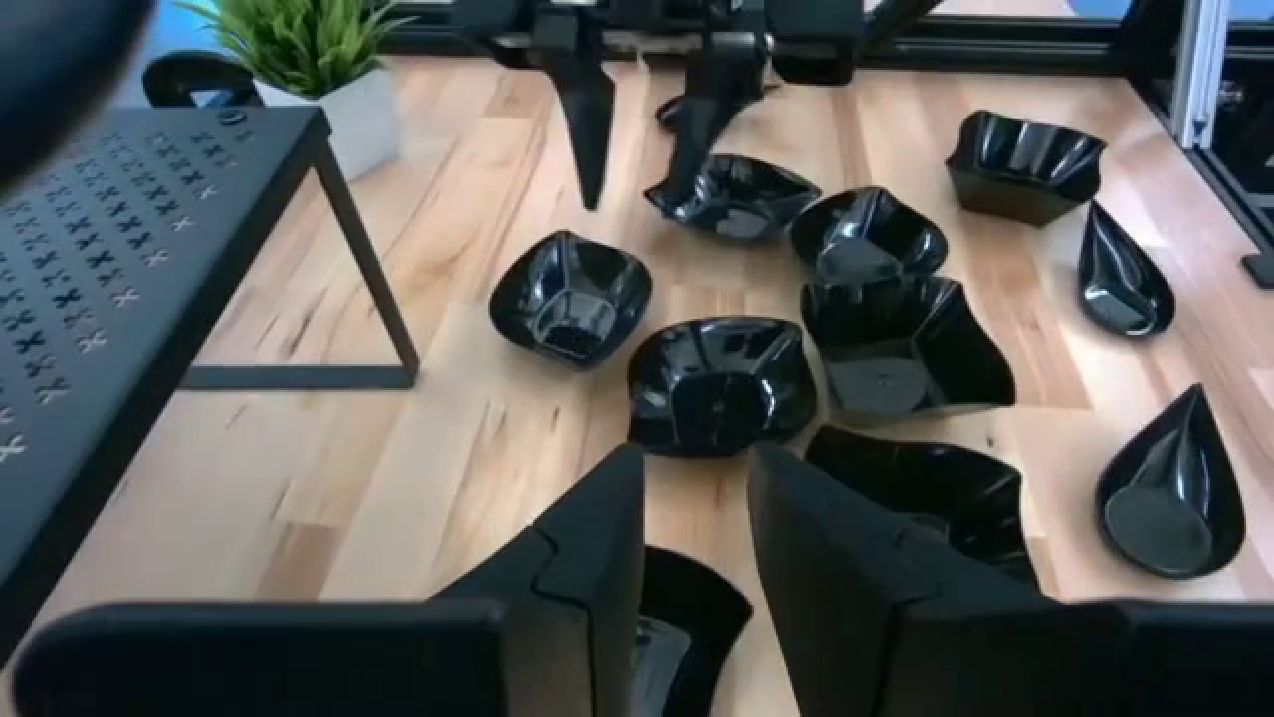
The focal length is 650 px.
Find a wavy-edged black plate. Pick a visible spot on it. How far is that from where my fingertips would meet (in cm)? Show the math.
Where the fingertips would meet: pixel (700, 477), depth: about 11.0 cm
Wavy-edged black plate: pixel (912, 359), depth: about 34.2 cm
Forward = object depth - fingertip depth = 34.2 - 11.0 = 23.2 cm
Right of the fingertips: about 13.4 cm
Down from the fingertips: about -2.2 cm
Distance = sqrt(forward^2 + right^2 + down^2) = sqrt(23.2^2 + 13.4^2 + (-2.2)^2) = 26.9 cm
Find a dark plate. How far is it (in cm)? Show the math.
Location: (723, 391)
Edges: (630, 387), (815, 387)
Apparent size = 815 - 630 = 185 px
True size: about 9.1 cm
Depth = focal length * true size / apparent size = 650 * 9.1 / 185 = 32.0 cm
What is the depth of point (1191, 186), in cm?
44.9
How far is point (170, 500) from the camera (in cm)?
30.4
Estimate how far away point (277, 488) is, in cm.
30.8
